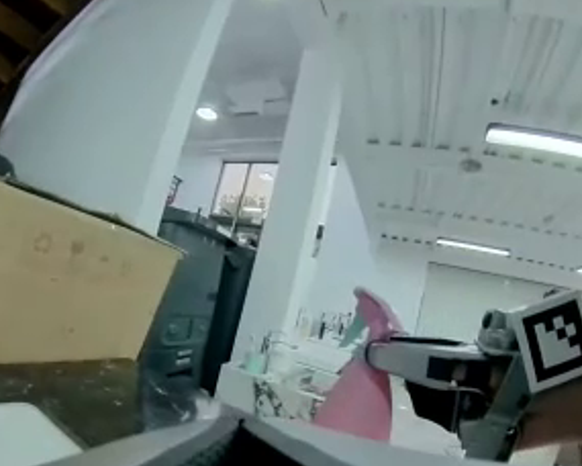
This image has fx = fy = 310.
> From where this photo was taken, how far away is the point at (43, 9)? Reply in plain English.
I'd say 114.2 centimetres.
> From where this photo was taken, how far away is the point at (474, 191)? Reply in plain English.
I'd say 378.8 centimetres.
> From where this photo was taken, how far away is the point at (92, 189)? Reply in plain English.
I'd say 95.2 centimetres.
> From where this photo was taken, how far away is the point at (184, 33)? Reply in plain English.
I'd say 102.2 centimetres.
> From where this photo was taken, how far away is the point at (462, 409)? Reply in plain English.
I'd say 25.5 centimetres.
